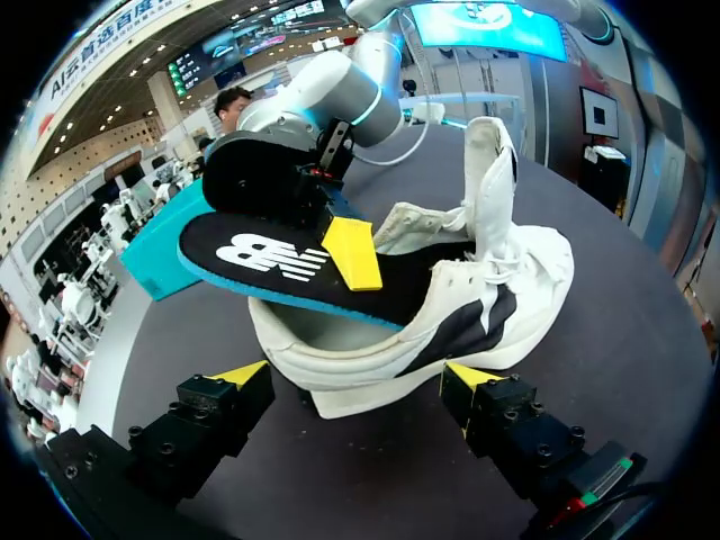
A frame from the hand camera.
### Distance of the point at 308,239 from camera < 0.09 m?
no

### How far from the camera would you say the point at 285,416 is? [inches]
Estimated at 7.1 in.

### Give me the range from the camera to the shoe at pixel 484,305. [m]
About 0.130 m.

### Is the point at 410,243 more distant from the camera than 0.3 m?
no

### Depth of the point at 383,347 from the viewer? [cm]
12.0 cm from the camera.

